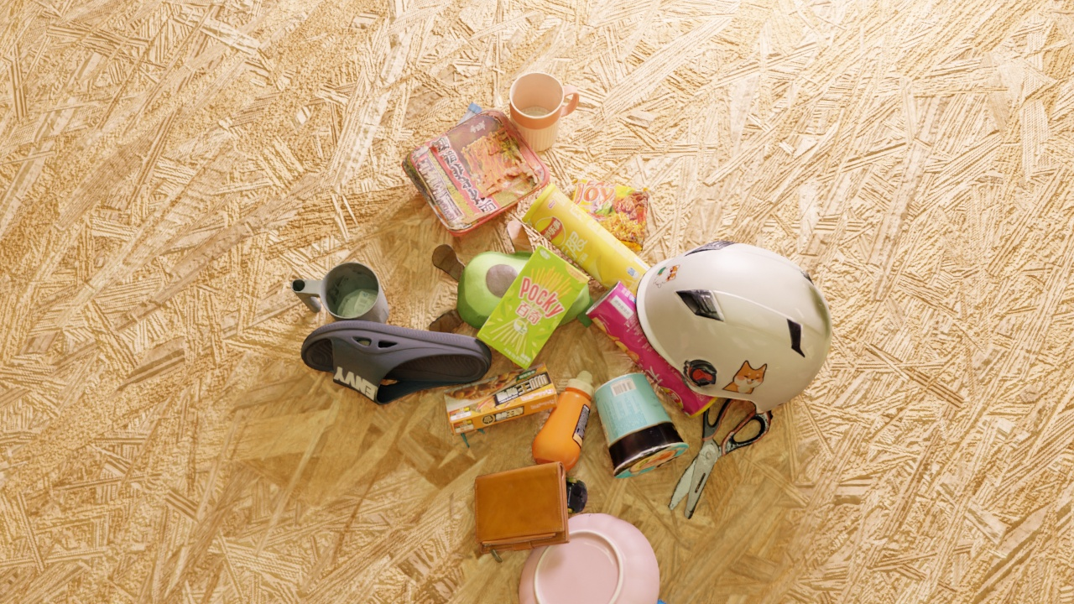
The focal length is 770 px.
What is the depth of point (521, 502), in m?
1.01
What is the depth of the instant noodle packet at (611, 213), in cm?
119.9
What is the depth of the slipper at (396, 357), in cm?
106.6
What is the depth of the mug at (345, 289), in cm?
110.8
